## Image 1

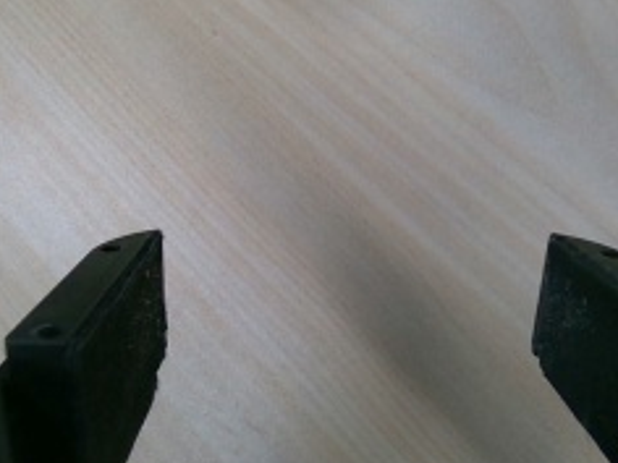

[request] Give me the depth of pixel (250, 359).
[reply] 15.8 cm.
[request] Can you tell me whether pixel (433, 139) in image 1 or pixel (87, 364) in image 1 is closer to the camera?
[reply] Pixel (87, 364) in image 1.
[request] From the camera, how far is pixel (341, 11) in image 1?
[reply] 15.7 cm.
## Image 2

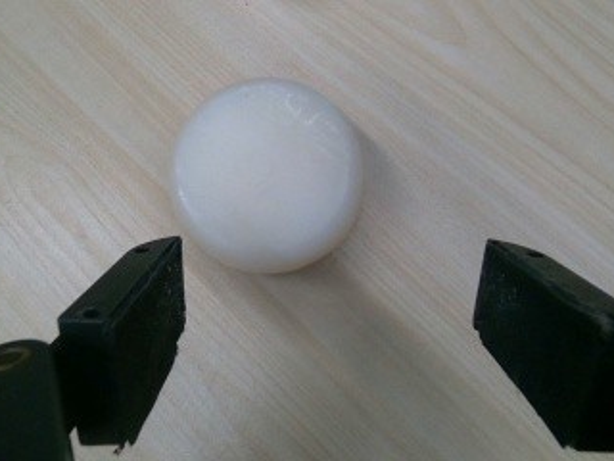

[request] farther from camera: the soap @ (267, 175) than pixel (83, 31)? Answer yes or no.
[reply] No.
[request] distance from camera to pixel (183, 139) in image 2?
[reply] 13.5 cm.
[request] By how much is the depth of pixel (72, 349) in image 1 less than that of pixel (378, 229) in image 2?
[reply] 10.1 cm.
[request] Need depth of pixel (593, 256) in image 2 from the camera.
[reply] 16.3 cm.
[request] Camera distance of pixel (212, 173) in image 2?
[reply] 13.2 cm.
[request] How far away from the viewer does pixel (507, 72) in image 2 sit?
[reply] 17.5 cm.
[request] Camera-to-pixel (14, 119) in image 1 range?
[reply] 16.5 cm.
